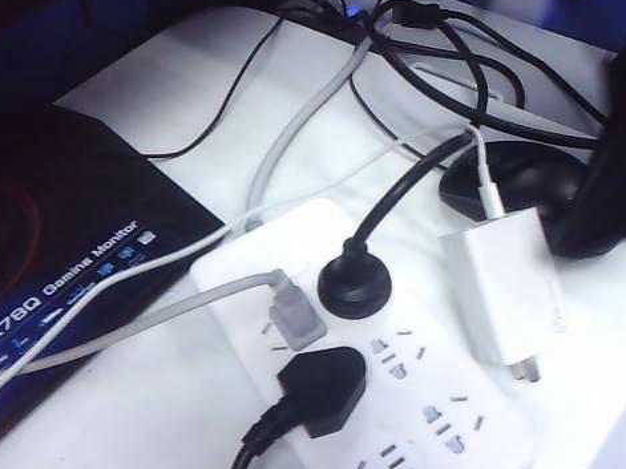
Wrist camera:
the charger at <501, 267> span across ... 0.05 m
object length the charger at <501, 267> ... 0.09 m
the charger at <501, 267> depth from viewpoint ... 0.30 m
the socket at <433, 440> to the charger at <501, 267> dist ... 0.09 m
